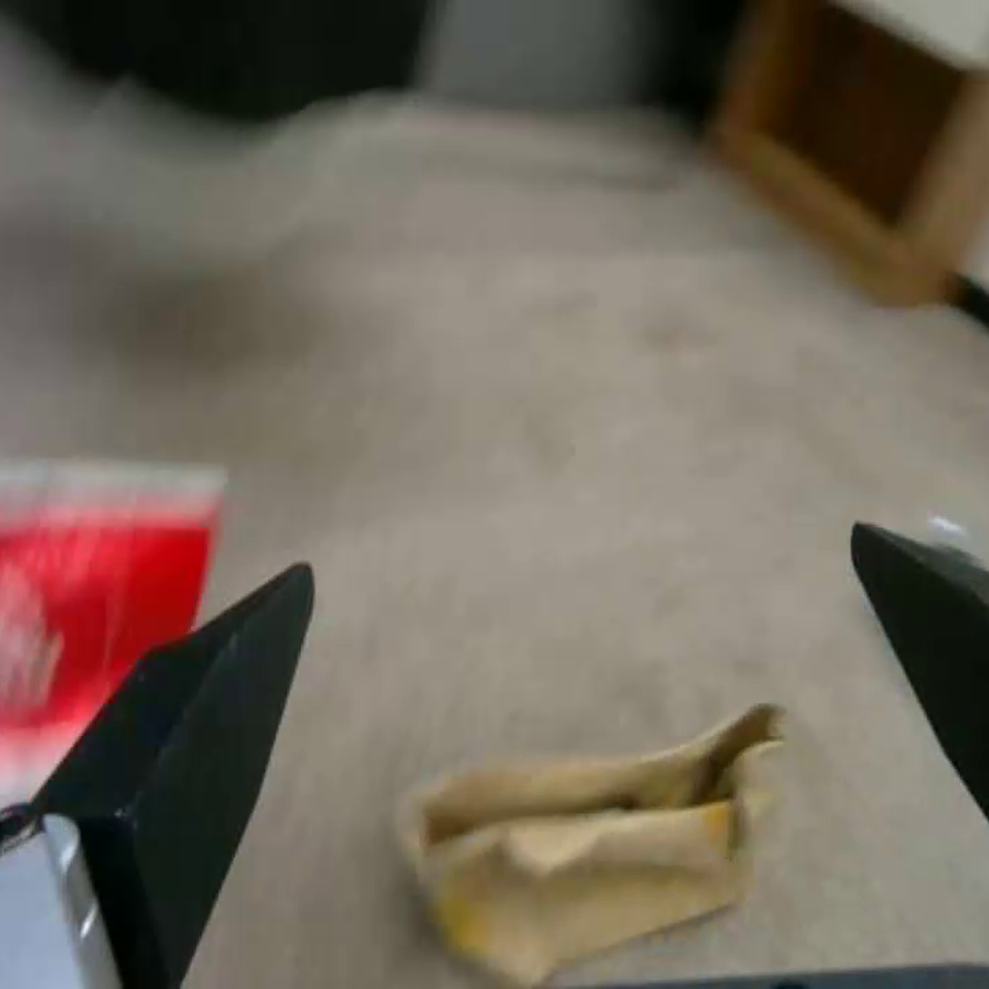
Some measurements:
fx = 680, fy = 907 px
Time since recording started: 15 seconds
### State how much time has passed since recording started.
15 seconds have passed since recording started.

### What's the range from the camera to the tan paper wrapper at (588, 853)?
0.289 m.

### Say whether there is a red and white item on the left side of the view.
Yes, a red and white item is on the left.

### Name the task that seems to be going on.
Picking up litter from the floor

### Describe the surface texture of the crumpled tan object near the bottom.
Creased and papery, with yellow patches

